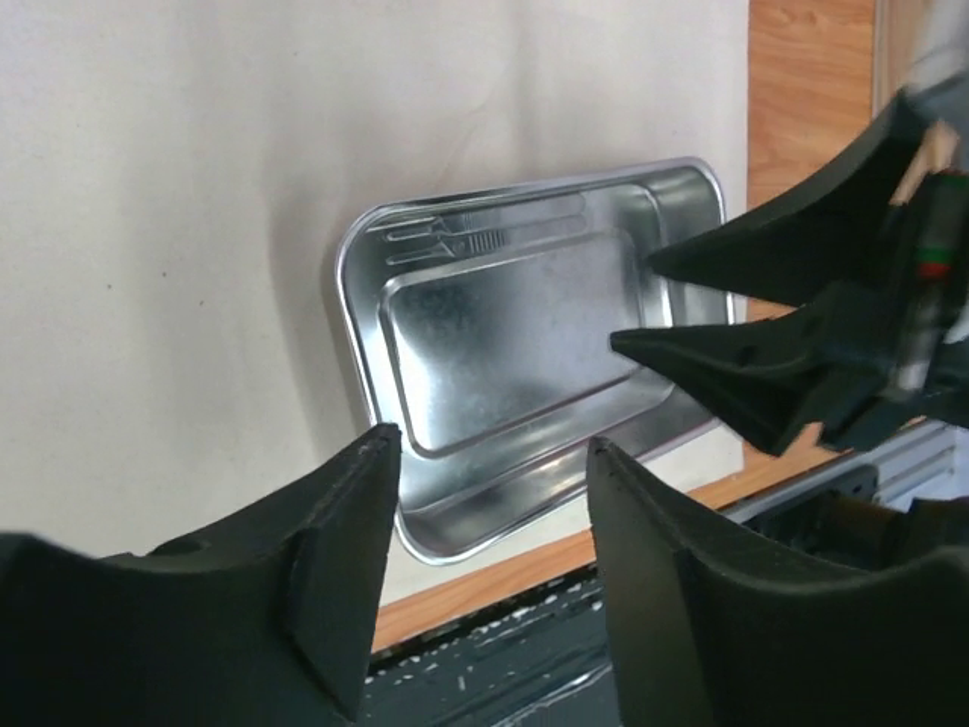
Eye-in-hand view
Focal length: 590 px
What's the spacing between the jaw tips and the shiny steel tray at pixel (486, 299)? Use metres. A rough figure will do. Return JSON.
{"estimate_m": 0.17}
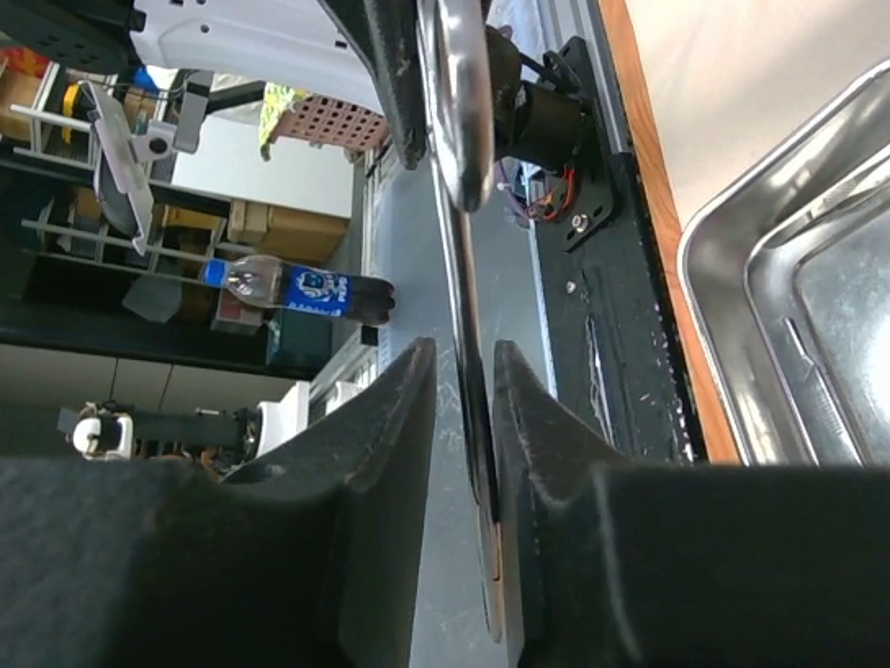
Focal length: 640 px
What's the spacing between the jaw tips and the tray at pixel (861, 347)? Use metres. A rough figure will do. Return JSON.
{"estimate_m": 0.23}
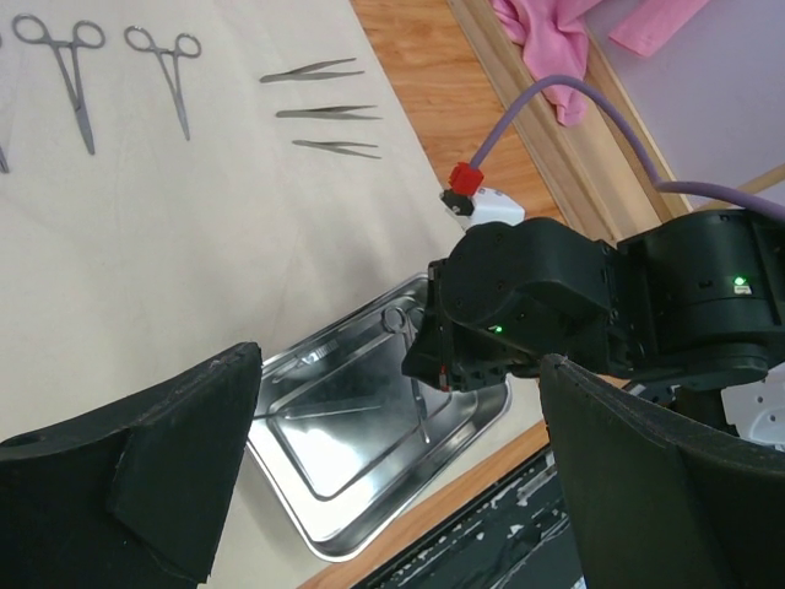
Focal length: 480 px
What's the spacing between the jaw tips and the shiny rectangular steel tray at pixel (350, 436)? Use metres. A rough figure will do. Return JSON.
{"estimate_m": 0.30}
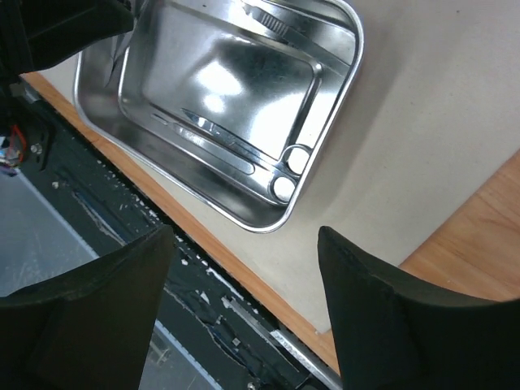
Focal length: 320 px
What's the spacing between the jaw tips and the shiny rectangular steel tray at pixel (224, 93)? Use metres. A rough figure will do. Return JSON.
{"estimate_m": 0.16}
